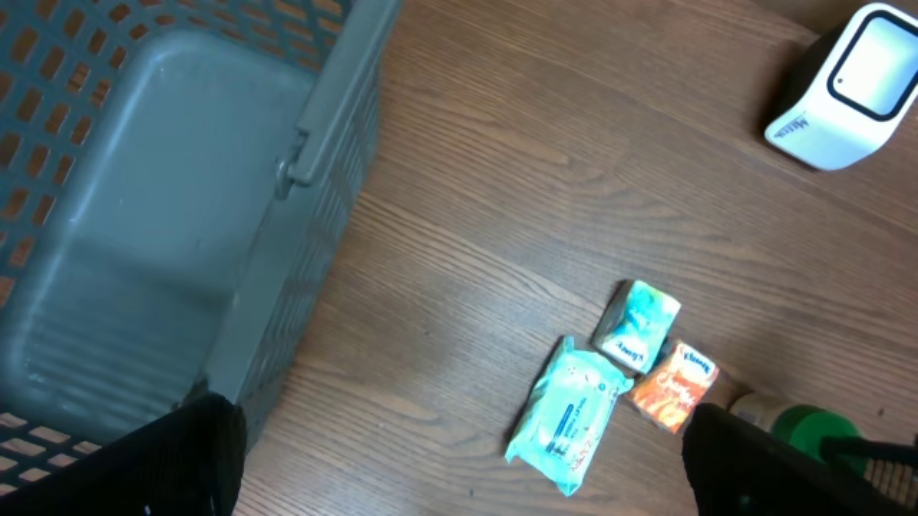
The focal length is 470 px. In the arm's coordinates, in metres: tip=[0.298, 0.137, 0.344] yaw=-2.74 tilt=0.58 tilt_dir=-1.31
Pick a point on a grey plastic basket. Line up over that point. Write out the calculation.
Grey plastic basket: at (190, 106)
Spot straight below the gripper: (426, 338)
Offset right in the picture: about -0.221 m
Offset up in the picture: about 0.210 m
Picture right, in the arm's axes = (cos(yaw), sin(yaw)) = (cos(-2.74), sin(-2.74)) = (-0.920, -0.391)
Picture up, in the arm's axes = (-sin(yaw), cos(yaw)) = (0.391, -0.920)
Move = offset right * picture right + offset up * picture up = -0.221 * (-0.920, -0.391) + 0.210 * (0.391, -0.920) = (0.285, -0.107) m
Target = tip + move = (0.298, 0.137) + (0.285, -0.107) = (0.583, 0.030) m
Length of the move = sqrt(0.285^2 + (-0.107)^2) = 0.304 m
Lined up before the move (within 0.02 m)? 0.304 >= 0.02, so no
